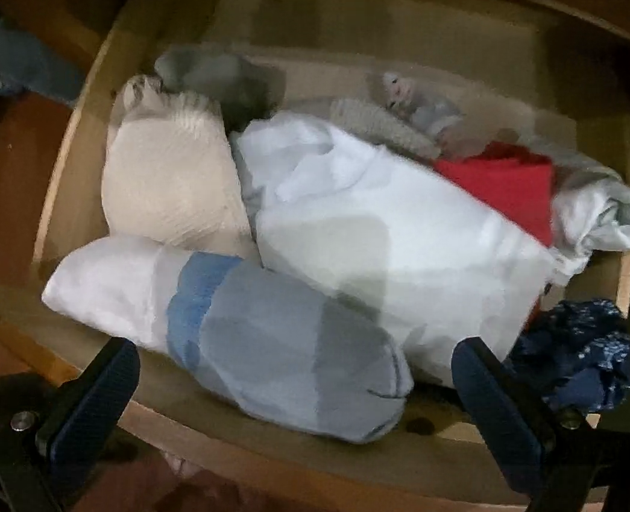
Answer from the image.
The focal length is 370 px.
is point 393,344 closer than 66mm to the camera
no

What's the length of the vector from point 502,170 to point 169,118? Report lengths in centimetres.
approx. 17.9cm

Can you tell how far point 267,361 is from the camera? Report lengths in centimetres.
approx. 13.5cm

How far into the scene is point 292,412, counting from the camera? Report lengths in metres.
approx. 0.131m

